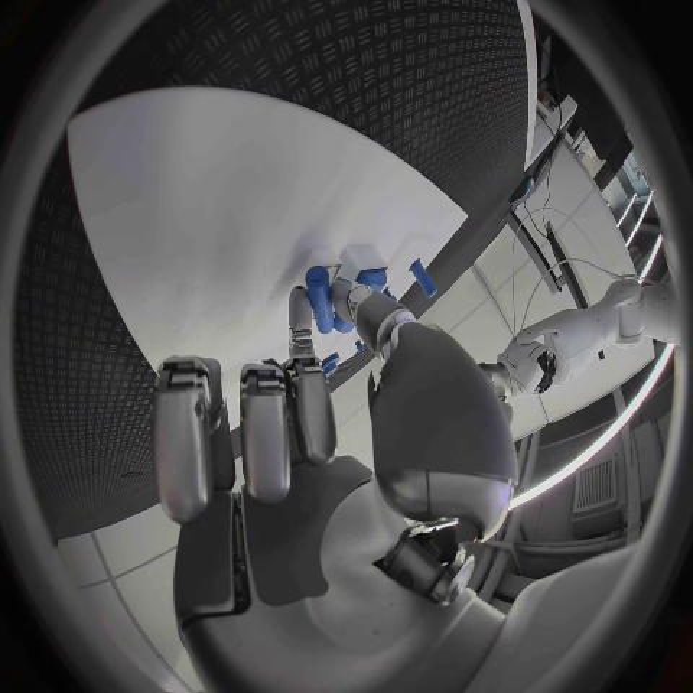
viewer distance to pixel column 246, row 211 (cm) = 7.5
pixel column 269, row 189 depth value (cm) = 7.4
pixel column 201, row 204 to pixel column 469, row 244 dist (cm) = 65.2
